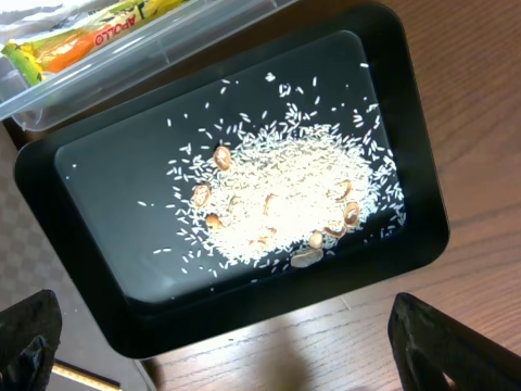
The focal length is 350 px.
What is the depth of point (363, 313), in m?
0.32
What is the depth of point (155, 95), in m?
0.26
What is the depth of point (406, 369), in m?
0.09
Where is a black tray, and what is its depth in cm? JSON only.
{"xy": [162, 308], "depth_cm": 31.4}
